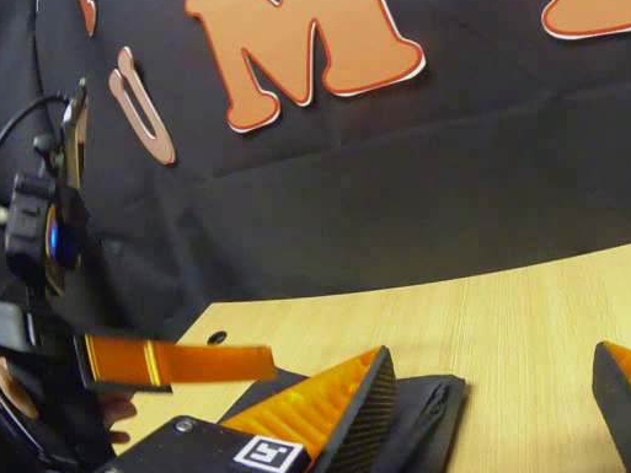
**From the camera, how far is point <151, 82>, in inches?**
The camera sees point <151, 82> at a depth of 28.8 in.

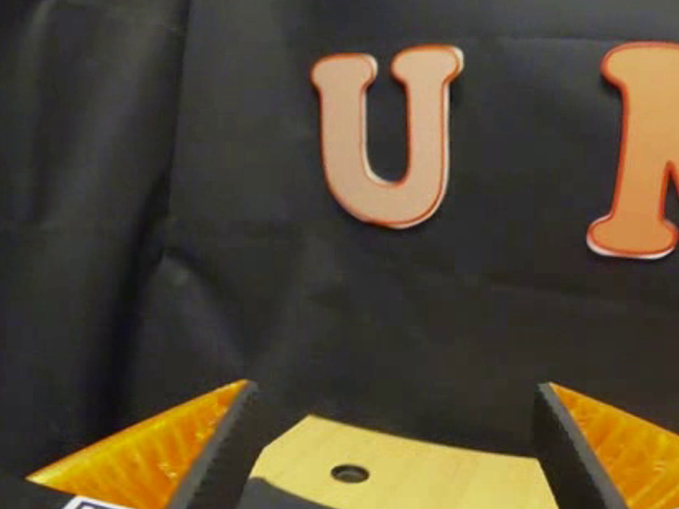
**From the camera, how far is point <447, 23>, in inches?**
The camera sees point <447, 23> at a depth of 26.8 in.

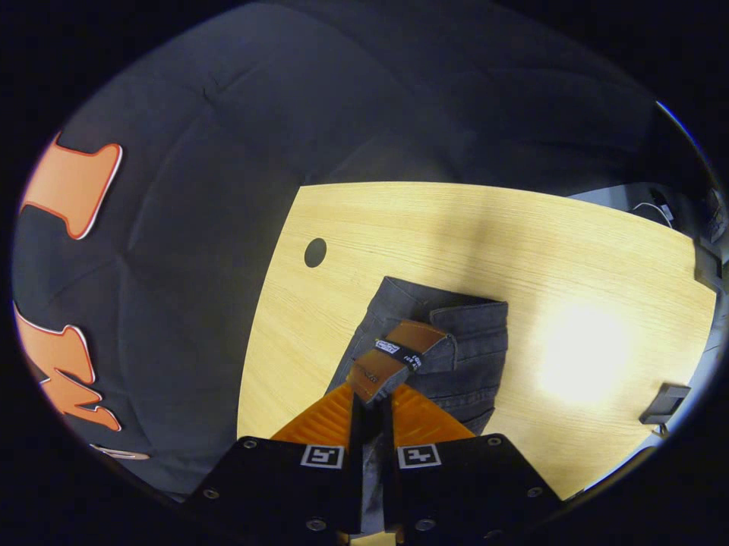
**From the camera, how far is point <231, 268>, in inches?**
The camera sees point <231, 268> at a depth of 15.3 in.

